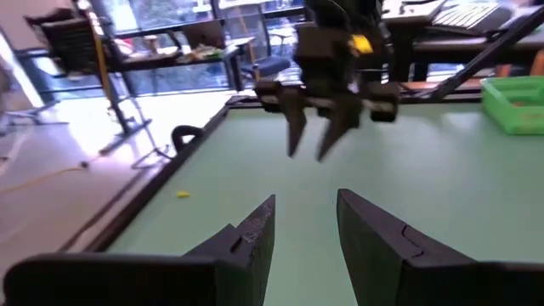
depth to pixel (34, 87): 12 ft
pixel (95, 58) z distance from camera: 7 ft
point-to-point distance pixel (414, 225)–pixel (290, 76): 9 ft
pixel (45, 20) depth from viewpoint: 6 ft
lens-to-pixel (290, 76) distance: 9 ft
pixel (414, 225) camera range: 1 ft
